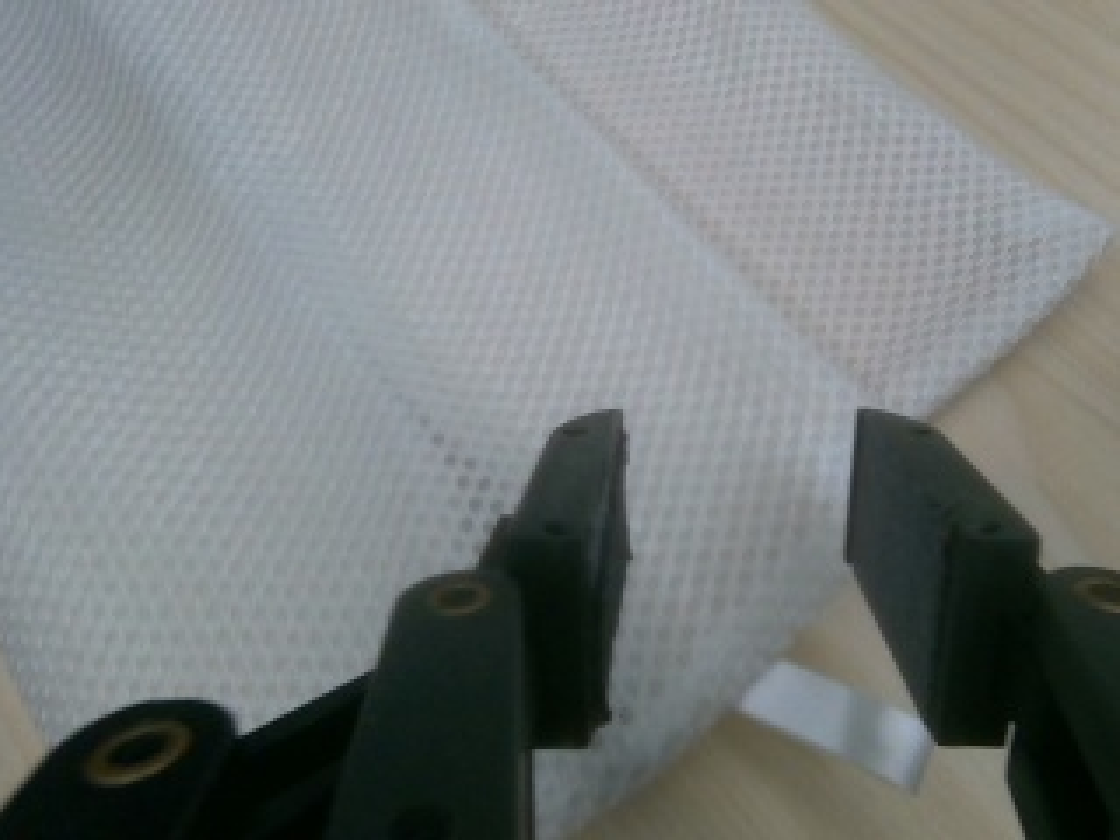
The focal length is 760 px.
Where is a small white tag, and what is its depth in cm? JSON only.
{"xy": [841, 722], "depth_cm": 14.4}
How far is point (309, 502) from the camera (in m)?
0.161
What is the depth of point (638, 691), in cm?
13.6
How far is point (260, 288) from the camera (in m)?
0.179
